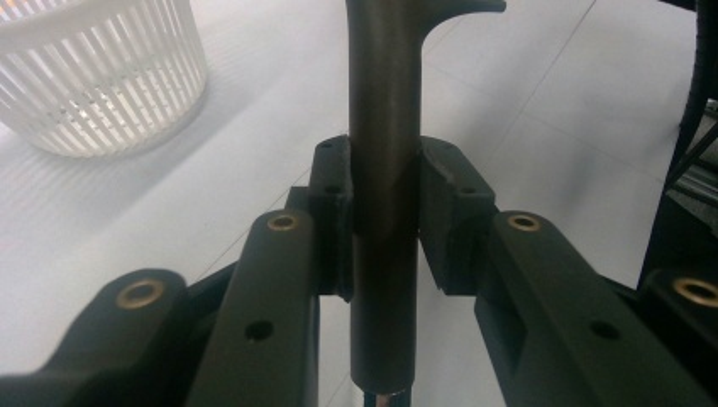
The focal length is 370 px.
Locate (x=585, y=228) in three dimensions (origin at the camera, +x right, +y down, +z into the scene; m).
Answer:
(0.143, 0.015, 0.231)

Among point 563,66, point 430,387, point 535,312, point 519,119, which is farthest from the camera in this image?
point 563,66

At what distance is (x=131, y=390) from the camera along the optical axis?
47 millimetres

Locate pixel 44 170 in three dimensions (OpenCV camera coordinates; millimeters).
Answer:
(-194, -21, 225)

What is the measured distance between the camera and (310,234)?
0.247ft

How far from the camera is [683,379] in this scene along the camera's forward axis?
46 mm

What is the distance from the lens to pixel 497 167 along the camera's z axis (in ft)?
0.827

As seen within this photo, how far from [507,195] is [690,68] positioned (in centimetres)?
24.5

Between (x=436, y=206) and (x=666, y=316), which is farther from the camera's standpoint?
(x=436, y=206)

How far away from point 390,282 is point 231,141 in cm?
19.1

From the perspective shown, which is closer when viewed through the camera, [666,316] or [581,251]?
[666,316]

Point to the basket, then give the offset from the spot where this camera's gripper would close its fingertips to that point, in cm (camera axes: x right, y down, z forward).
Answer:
[102,77], offset (-13.7, -6.0, 8.0)

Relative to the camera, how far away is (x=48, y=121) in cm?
19.5

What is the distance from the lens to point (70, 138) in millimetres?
209

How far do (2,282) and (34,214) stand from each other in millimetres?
40

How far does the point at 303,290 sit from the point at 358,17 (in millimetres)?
69

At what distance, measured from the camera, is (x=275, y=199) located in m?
0.226

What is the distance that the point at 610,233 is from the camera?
0.756ft
